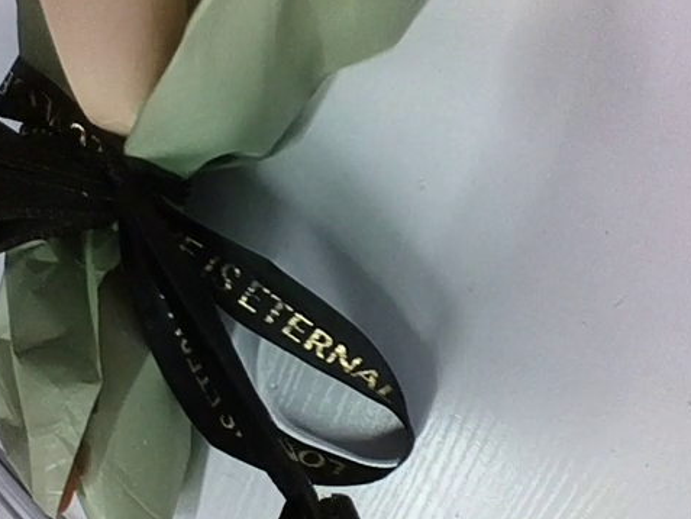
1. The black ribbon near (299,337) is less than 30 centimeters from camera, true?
Yes
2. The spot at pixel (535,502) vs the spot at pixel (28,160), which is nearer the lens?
The spot at pixel (28,160) sits closer.
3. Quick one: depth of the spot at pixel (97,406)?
I'd estimate 13.5 centimeters.
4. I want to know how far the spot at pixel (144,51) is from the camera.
Depth: 11.8 centimeters.
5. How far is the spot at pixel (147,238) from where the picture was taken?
Estimated at 13.0 centimeters.
